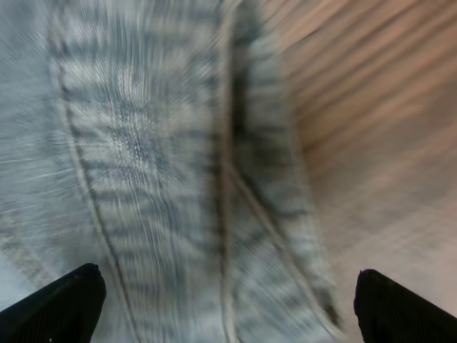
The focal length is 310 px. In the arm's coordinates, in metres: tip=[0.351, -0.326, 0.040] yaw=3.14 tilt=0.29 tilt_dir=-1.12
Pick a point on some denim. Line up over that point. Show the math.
Denim: pixel (111, 157)
Spot straight below the gripper: (241, 225)
Error right in the picture ≈ -0.061 m
Error up in the picture ≈ 0.030 m
Picture right, in the arm's axes = (cos(yaw), sin(yaw)) = (cos(3.14), sin(3.14)) = (-1.000, 0.002)
Picture up, in the arm's axes = (-sin(yaw), cos(yaw)) = (-0.002, -1.000)
Move = error right × picture right + error up × picture up = -0.061 × (-1.000, 0.002) + 0.030 × (-0.002, -1.000) = (0.061, -0.030) m
Target = tip + move = (0.351, -0.326) + (0.061, -0.030) = (0.412, -0.356) m
Length of the move = √(0.061² + (-0.030)²) = 0.068 m
Lined up already (within 0.02 m)? 0.068 ≥ 0.02, so no
